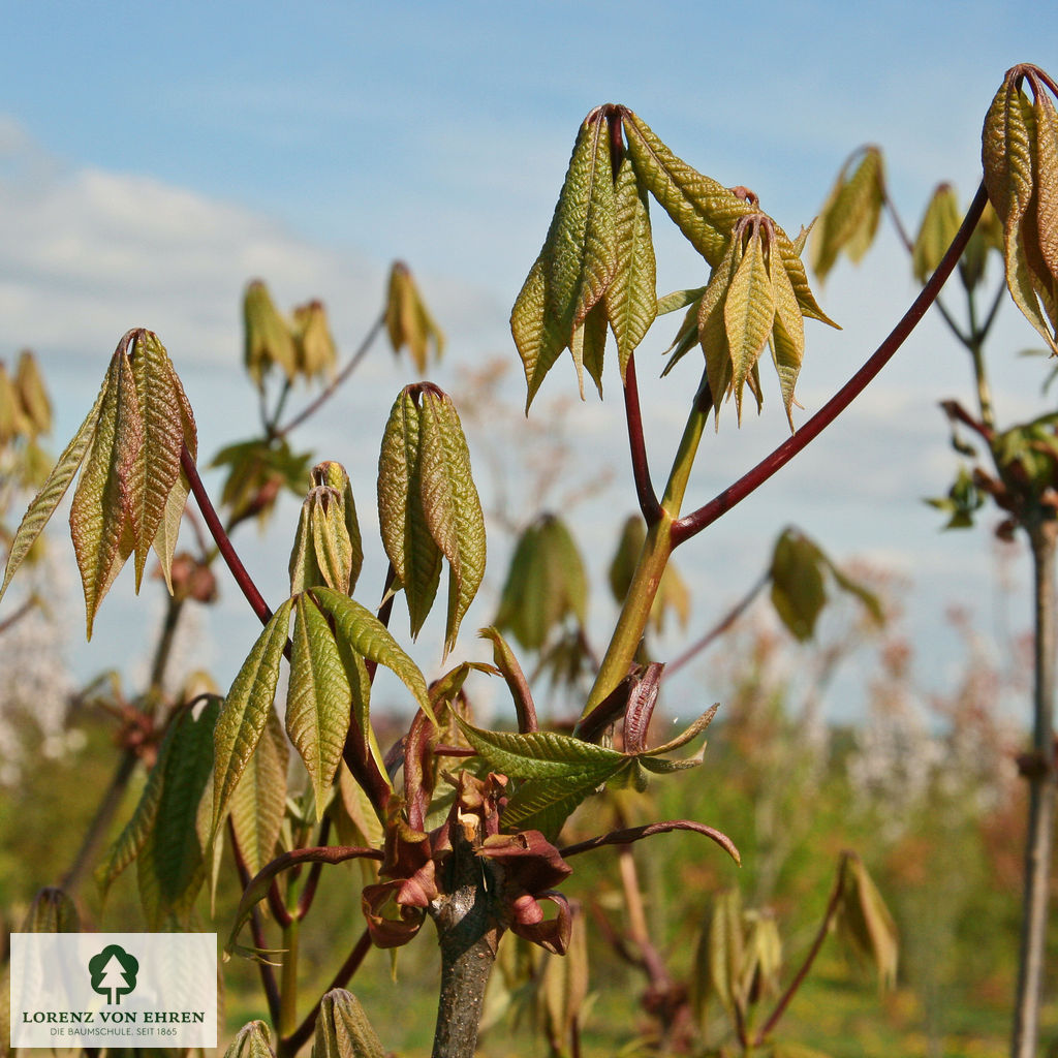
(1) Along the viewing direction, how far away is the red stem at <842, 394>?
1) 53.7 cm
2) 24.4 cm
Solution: 1
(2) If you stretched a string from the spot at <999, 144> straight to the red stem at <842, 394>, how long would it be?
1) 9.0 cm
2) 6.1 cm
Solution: 1
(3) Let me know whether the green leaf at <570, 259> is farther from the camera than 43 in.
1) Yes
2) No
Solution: 2
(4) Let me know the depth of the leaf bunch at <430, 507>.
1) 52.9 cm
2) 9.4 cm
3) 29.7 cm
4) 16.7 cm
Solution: 1
